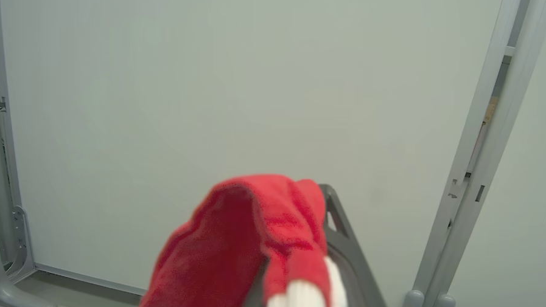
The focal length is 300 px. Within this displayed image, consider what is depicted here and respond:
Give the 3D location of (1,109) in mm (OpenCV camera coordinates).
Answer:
(-604, -97, 707)

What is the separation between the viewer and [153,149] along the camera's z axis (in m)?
0.668

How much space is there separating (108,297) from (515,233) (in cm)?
101.3

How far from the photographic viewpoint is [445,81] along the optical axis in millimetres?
520

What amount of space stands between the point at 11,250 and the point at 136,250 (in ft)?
1.086

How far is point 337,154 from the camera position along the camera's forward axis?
591 mm

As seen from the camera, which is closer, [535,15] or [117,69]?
[535,15]

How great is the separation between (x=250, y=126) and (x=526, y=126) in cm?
52.5

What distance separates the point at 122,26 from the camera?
0.612m

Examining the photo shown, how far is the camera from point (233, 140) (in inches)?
24.70

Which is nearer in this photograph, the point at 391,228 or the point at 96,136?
the point at 391,228

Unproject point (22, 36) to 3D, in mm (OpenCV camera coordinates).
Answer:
(-520, -243, 661)

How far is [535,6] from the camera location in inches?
18.03

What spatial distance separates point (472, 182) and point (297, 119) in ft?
1.219

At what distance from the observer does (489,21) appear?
0.483 metres

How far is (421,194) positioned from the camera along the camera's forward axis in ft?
1.887

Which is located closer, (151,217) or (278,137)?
(278,137)
